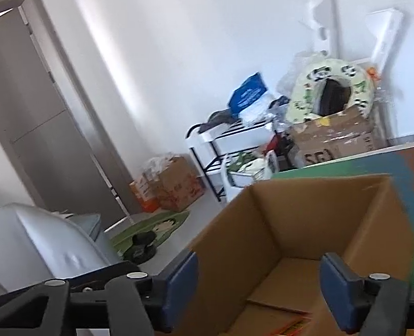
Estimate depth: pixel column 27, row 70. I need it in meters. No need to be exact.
Around 2.5 m

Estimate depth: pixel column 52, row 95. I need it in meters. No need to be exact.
Around 2.7 m

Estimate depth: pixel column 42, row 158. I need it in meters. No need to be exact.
Around 2.6 m

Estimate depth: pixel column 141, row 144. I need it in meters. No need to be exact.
Around 2.9 m

